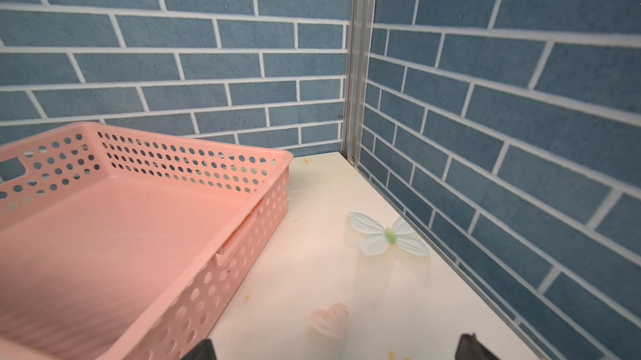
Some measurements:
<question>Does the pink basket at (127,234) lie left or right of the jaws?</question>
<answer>left</answer>
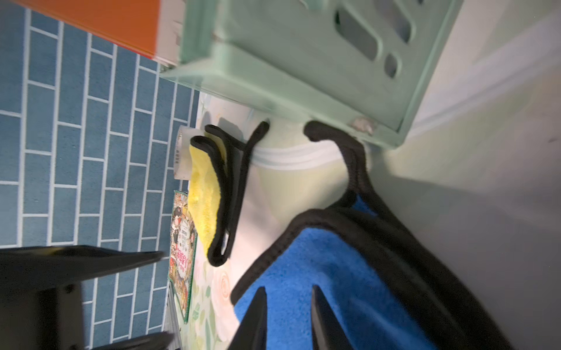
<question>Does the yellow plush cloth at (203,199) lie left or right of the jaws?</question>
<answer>left</answer>
